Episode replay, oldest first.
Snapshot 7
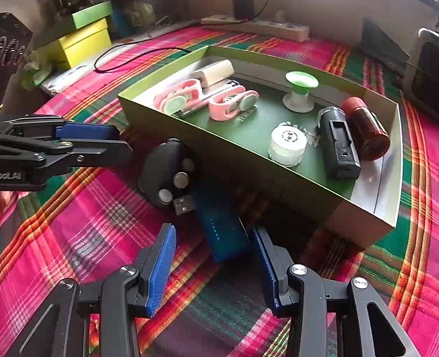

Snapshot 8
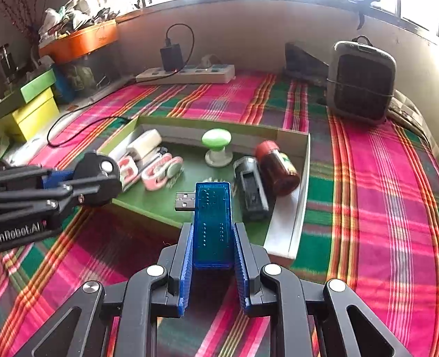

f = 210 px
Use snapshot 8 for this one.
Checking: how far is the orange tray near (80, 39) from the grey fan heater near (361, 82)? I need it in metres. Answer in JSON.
{"estimate_m": 0.663}
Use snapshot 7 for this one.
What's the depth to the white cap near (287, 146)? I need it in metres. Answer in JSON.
{"estimate_m": 0.144}
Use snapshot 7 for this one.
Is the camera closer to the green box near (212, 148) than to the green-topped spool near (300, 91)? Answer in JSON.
{"estimate": true}
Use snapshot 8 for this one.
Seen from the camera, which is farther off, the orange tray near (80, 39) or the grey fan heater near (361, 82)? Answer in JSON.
{"estimate": "orange tray"}
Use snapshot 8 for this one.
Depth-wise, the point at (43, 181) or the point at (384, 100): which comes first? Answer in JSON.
{"estimate": "point at (43, 181)"}
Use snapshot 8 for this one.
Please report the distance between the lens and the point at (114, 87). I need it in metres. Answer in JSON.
{"estimate_m": 0.554}
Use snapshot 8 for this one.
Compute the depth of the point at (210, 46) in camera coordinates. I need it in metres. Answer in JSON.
{"estimate_m": 0.496}
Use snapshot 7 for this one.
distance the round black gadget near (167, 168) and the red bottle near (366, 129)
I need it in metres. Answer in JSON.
{"estimate_m": 0.157}
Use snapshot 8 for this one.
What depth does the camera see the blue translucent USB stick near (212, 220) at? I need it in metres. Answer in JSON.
{"estimate_m": 0.122}
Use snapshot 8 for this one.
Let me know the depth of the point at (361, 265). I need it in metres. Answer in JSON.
{"estimate_m": 0.149}
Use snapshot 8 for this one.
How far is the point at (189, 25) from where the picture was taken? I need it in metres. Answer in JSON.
{"estimate_m": 0.468}
